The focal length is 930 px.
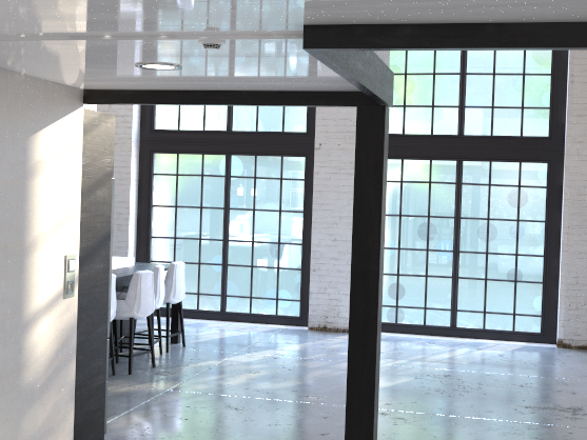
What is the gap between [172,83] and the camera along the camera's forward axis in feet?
16.9

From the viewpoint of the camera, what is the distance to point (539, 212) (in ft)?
37.6

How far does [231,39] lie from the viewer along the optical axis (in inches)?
138

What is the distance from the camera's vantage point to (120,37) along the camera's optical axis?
359 cm

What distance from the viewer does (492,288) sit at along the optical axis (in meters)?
11.6

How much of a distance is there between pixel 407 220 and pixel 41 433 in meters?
7.24

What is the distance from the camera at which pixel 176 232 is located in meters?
12.5

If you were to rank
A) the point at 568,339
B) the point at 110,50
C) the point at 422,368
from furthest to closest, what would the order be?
the point at 568,339 > the point at 422,368 > the point at 110,50

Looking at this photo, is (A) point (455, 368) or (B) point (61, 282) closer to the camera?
(B) point (61, 282)

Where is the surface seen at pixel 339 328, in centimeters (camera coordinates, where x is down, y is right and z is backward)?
(136, 58, -1172)

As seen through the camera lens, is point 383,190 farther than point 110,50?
Yes

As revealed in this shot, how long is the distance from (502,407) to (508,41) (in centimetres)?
522

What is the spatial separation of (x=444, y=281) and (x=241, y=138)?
10.5 feet

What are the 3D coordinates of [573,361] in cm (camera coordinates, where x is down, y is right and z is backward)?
(153, 303, -1016)

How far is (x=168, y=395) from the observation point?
304 inches

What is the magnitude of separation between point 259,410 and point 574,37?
16.1 feet

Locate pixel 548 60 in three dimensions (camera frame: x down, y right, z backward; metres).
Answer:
(-1.94, 3.10, -11.39)

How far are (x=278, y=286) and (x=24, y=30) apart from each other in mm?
8877

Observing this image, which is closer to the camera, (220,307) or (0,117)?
(0,117)

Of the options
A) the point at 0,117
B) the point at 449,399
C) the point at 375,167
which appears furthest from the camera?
the point at 449,399

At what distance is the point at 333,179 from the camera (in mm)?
11705

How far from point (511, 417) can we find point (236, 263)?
562cm

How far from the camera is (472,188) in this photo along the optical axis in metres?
11.6
